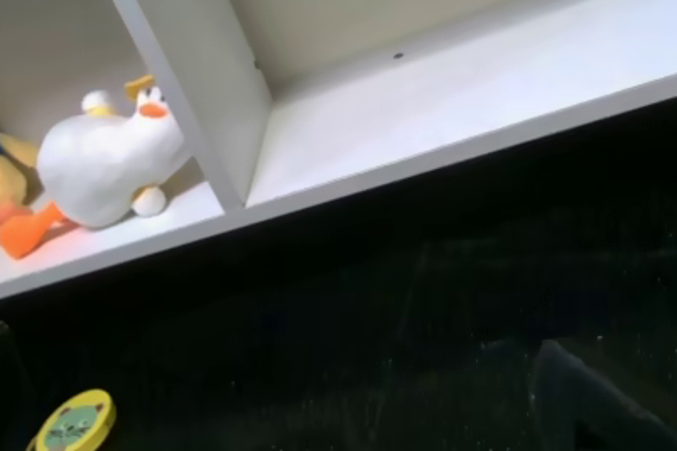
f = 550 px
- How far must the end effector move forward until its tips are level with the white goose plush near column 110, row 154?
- Approx. 9.4 inches.
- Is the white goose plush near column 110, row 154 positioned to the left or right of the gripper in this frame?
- I'm going with left.
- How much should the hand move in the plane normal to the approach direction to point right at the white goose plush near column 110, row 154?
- The gripper should go 4.5 inches left and 3.4 inches down.
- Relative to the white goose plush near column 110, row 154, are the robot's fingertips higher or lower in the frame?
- The robot's fingertips are lower in the frame.
